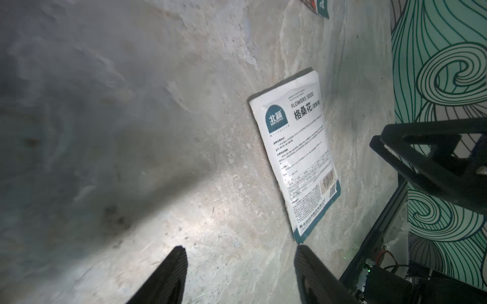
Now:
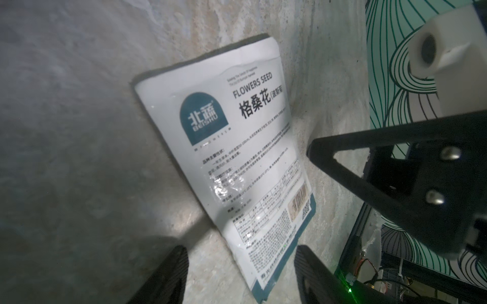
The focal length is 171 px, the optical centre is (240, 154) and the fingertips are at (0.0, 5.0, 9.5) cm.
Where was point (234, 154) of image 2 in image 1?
[290, 140]
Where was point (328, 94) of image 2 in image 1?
[353, 106]
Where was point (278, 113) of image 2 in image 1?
[316, 118]
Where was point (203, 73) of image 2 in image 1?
[277, 94]
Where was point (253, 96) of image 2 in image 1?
[302, 107]
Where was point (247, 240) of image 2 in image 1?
[293, 197]
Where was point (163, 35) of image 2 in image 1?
[260, 75]
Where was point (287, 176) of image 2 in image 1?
[320, 161]
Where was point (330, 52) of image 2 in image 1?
[356, 74]
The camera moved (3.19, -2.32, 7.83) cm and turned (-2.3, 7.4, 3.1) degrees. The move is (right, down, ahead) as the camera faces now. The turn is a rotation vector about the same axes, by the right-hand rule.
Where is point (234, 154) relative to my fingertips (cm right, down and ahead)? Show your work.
In image 1: (290, 140)
Lens distortion: small
With the camera's turn undone = (290, 140) rotated by (2.3, -7.4, -3.1) degrees = (266, 132)
Shift in x = 266 - 234 = 32 px
Pixels from centre = 266 - 240 = 26 px
Depth = (focal length * move right - pixels from centre * move ahead) / shift = (171 * 3.19 - 26 * 7.83) / 32 = (545.49 - 203.58) / 32 = 341.91 / 32 = 10.7 cm
Right of the camera = (x - centre x) * depth / focal length = (234 - 240) * 10.7 / 171 = -0.4 cm
Down from the camera = (y - centre y) * depth / focal length = (154 - 154) * 10.7 / 171 = 0.0 cm
Offset = (right, down, depth) - fingertips = (-0.4, 0.0, 10.7) - (0.0, 5.0, 9.5) = (-0.4, -5.0, 1.2) cm
Between the fingers? no
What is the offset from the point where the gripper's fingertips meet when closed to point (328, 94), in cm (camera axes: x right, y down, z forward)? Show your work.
In image 1: (353, 106)
Lens distortion: small
With the camera's turn undone = (353, 106) rotated by (2.3, -7.4, -3.1) degrees = (322, 97)
Shift in x = 322 - 328 = -6 px, too small to triangulate
Depth by eye ≈ 21.2 cm
Right of the camera ≈ 10.9 cm
Down from the camera ≈ -7.0 cm
Offset = (right, down, depth) - fingertips = (10.9, -7.0, 21.2) - (0.0, 5.0, 9.5) = (10.9, -12.0, 11.7) cm
Between the fingers? no
